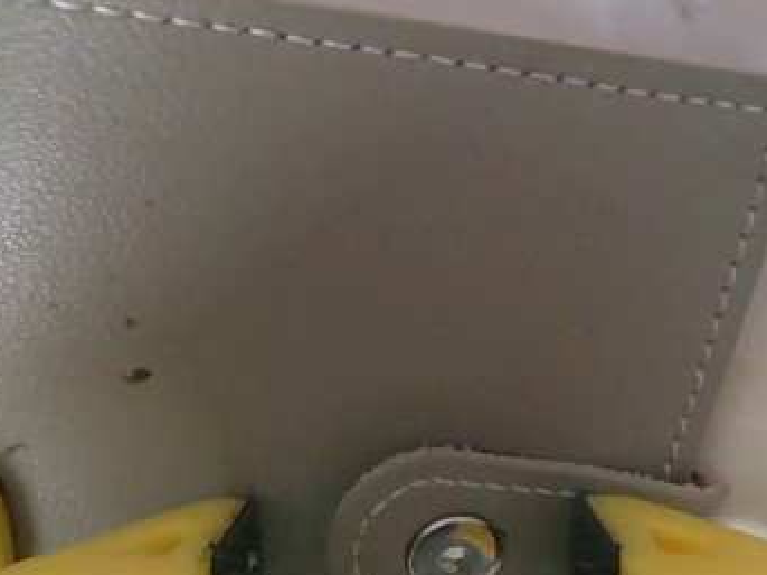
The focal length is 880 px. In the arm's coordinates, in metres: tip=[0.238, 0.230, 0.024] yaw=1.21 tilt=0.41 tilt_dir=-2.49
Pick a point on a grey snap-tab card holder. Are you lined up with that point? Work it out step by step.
Grey snap-tab card holder: at (242, 242)
Spot straight below the gripper: (420, 539)
Error right in the image ≈ -0.016 m
Error up in the image ≈ 0.034 m
Image right, in the arm's axes = (cos(yaw), sin(yaw)) = (cos(1.21), sin(1.21)) = (0.353, 0.936)
Image up, in the arm's axes = (-sin(yaw), cos(yaw)) = (-0.936, 0.353)
Move = error right × image right + error up × image up = -0.016 × (0.353, 0.936) + 0.034 × (-0.936, 0.353) = (-0.037, -0.003) m
Target = tip + move = (0.238, 0.230) + (-0.037, -0.003) = (0.201, 0.227) m
Length of the move = √((-0.037)² + (-0.003)²) = 0.037 m
Lined up (within 0.02 m)? 0.037 ≥ 0.02, so no
